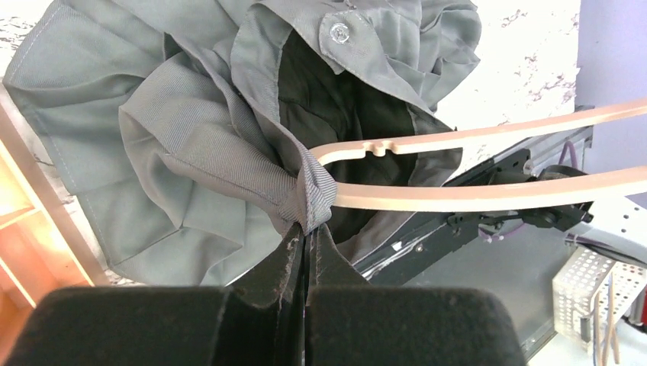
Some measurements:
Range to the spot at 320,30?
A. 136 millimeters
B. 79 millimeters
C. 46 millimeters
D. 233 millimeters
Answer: D
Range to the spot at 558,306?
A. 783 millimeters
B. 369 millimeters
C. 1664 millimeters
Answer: A
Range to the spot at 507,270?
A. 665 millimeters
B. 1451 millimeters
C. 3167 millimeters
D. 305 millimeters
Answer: A
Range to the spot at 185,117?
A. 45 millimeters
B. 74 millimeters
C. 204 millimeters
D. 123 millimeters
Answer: C
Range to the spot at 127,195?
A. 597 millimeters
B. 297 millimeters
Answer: B
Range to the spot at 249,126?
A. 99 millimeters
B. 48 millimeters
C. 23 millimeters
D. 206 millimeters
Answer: D
